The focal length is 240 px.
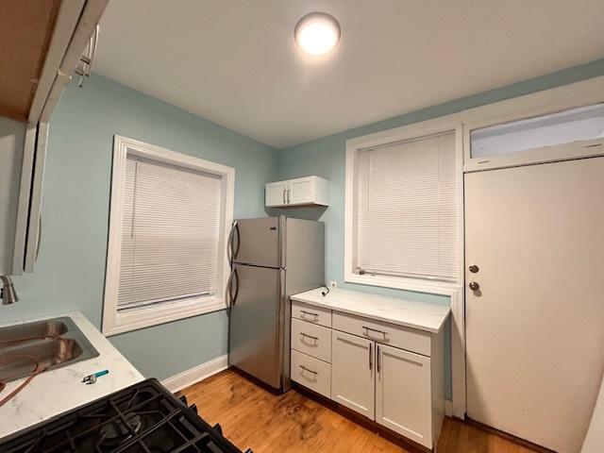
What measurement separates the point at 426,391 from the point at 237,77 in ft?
8.39

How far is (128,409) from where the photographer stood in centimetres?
77

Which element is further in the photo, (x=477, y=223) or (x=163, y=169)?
(x=163, y=169)

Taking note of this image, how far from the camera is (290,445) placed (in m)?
1.64

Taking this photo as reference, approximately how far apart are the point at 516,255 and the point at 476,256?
24 centimetres

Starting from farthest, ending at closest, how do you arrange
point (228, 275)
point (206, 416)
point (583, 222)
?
1. point (228, 275)
2. point (206, 416)
3. point (583, 222)

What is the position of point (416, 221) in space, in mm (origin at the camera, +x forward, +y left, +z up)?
(2270, -1071, 48)

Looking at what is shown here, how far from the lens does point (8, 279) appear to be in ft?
3.06

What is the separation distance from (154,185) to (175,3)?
55.8 inches

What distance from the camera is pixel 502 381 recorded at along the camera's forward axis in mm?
1783

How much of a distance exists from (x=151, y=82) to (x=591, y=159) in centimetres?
316

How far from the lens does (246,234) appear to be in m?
2.54

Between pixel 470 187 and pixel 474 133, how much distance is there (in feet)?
1.54

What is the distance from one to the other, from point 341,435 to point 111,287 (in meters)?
2.02

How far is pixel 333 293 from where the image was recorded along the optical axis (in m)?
2.43

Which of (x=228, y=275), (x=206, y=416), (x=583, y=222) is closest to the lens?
(x=583, y=222)

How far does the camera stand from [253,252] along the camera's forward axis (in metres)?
2.46

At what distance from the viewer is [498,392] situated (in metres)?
1.80

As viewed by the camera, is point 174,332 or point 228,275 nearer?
point 174,332

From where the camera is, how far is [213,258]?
8.74 ft

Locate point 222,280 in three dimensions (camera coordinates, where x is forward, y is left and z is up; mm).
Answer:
(2617, 859, -584)

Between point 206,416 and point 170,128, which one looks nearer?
point 206,416

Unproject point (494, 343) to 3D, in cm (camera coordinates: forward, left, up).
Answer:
(181, -143, -87)
